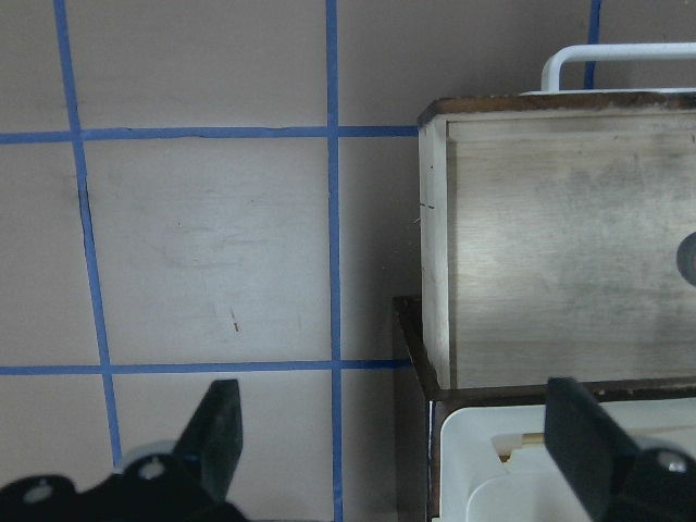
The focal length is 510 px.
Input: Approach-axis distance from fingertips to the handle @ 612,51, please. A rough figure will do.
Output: 24 centimeters
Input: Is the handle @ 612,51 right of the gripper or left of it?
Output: right
